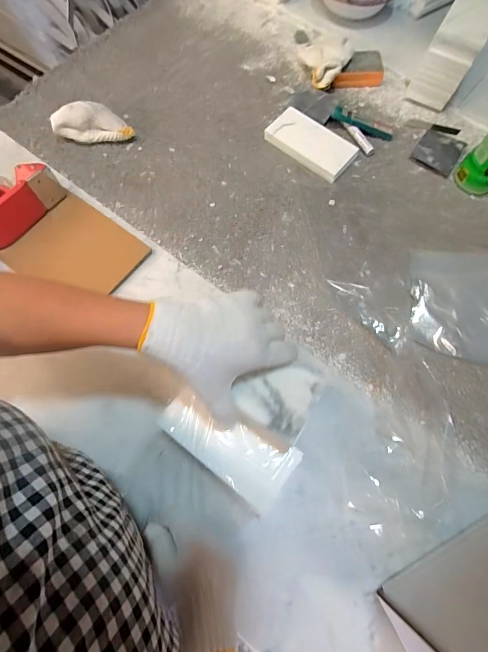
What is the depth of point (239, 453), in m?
0.374
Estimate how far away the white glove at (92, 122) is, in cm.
58.3
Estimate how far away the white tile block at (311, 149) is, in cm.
60.9
